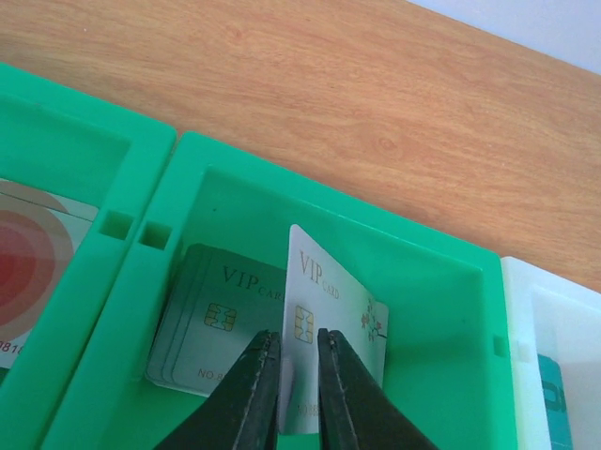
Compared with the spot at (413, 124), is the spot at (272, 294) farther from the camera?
no
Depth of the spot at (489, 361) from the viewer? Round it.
12 centimeters
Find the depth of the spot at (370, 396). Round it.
6 centimeters
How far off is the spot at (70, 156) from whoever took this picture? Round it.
12 centimeters
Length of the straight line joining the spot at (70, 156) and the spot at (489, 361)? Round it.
15 centimeters
